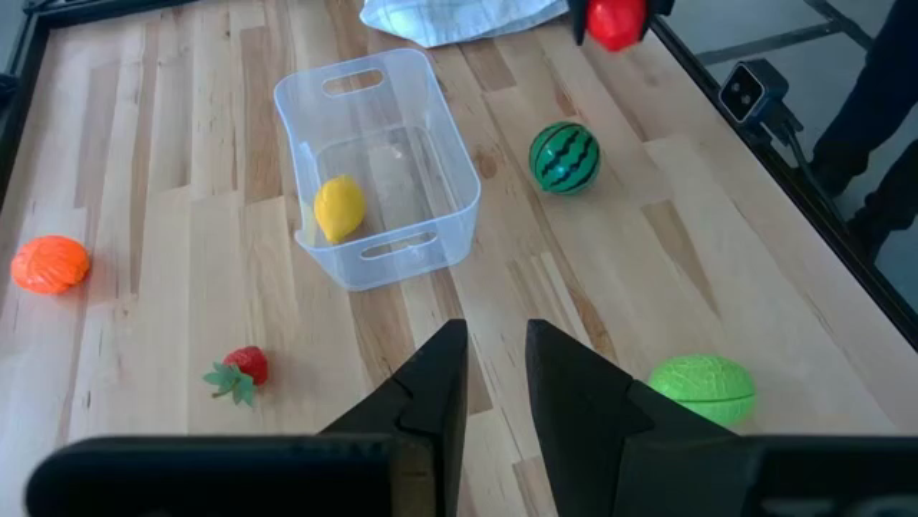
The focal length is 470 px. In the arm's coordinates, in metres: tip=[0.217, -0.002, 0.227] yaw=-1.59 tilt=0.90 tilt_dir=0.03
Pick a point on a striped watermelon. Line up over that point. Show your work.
Striped watermelon: pixel (565, 148)
Going straight down, the gripper lands at: (500, 478)
Error right in the picture ≈ 0.064 m
Error up in the picture ≈ 0.248 m
Picture right, in the arm's axes = (cos(yaw), sin(yaw)) = (cos(-1.59), sin(-1.59)) = (-0.019, -1.000)
Picture up, in the arm's axes = (-sin(yaw), cos(yaw)) = (1.000, -0.019)
Move = error right × picture right + error up × picture up = 0.064 × (-0.019, -1.000) + 0.248 × (1.000, -0.019) = (0.247, -0.069) m
Goal = tip + move = (0.217, -0.002) + (0.247, -0.069) = (0.464, -0.071) m
Distance to move = √(0.247² + (-0.069)²) = 0.256 m
Lined up to begin with (within 0.02 m)? 0.256 ≥ 0.02, so no
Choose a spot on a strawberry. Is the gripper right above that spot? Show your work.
Strawberry: pixel (240, 374)
Going straight down, the gripper lands at: (500, 478)
Error right in the picture ≈ -0.183 m
Error up in the picture ≈ 0.064 m
Picture right, in the arm's axes = (cos(yaw), sin(yaw)) = (cos(-1.59), sin(-1.59)) = (-0.019, -1.000)
Picture up, in the arm's axes = (-sin(yaw), cos(yaw)) = (1.000, -0.019)
Move = error right × picture right + error up × picture up = -0.183 × (-0.019, -1.000) + 0.064 × (1.000, -0.019) = (0.067, 0.182) m
Goal = tip + move = (0.217, -0.002) + (0.067, 0.182) = (0.284, 0.180) m
Distance to move = √(0.067² + 0.182²) = 0.194 m
Lined up (within 0.02 m)? 0.194 ≥ 0.02, so no
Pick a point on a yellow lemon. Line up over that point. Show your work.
Yellow lemon: pixel (339, 206)
Going straight down, the gripper lands at: (500, 478)
Error right in the picture ≈ -0.128 m
Error up in the picture ≈ 0.206 m
Picture right, in the arm's axes = (cos(yaw), sin(yaw)) = (cos(-1.59), sin(-1.59)) = (-0.019, -1.000)
Picture up, in the arm's axes = (-sin(yaw), cos(yaw)) = (1.000, -0.019)
Move = error right × picture right + error up × picture up = -0.128 × (-0.019, -1.000) + 0.206 × (1.000, -0.019) = (0.208, 0.124) m
Goal = tip + move = (0.217, -0.002) + (0.208, 0.124) = (0.425, 0.122) m
Distance to move = √(0.208² + 0.124²) = 0.242 m
Lined up to begin with (within 0.02 m)? 0.242 ≥ 0.02, so no
